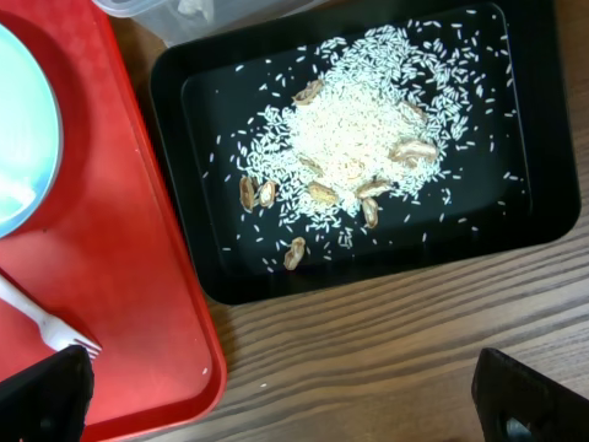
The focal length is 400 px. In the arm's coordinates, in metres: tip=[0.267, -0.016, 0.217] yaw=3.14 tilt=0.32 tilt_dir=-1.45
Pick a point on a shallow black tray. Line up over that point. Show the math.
Shallow black tray: pixel (207, 98)
Going straight down, the gripper lands at: (295, 233)
Error right in the picture ~ -0.069 m
Error up in the picture ~ 0.104 m
Picture right, in the arm's axes = (cos(yaw), sin(yaw)) = (cos(3.14), sin(3.14)) = (-1.000, 0.002)
Picture up, in the arm's axes = (-sin(yaw), cos(yaw)) = (-0.002, -1.000)
Move = error right * picture right + error up * picture up = -0.069 * (-1.000, 0.002) + 0.104 * (-0.002, -1.000) = (0.069, -0.104) m
New position = tip + move = (0.267, -0.016) + (0.069, -0.104) = (0.336, -0.120) m
Length of the move = sqrt(0.069**2 + (-0.104)**2) = 0.125 m
Lined up before moving (within 0.02 m)? 0.125 >= 0.02, so no
